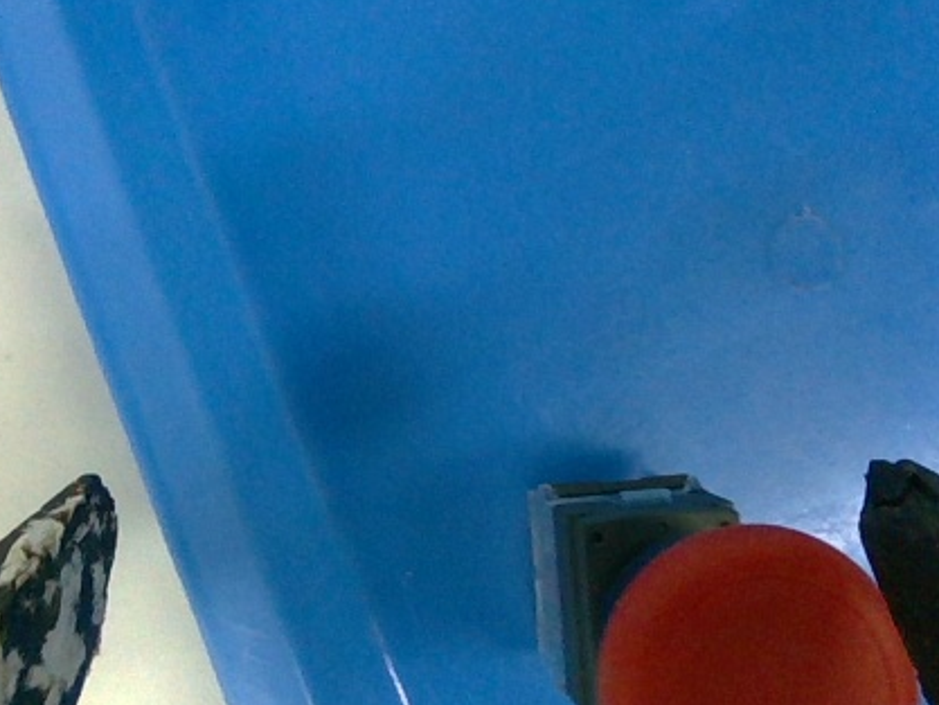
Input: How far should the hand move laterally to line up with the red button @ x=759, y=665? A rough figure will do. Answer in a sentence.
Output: The arm's lateral step to align the jaws with the red button @ x=759, y=665 is 0.03 metres right.
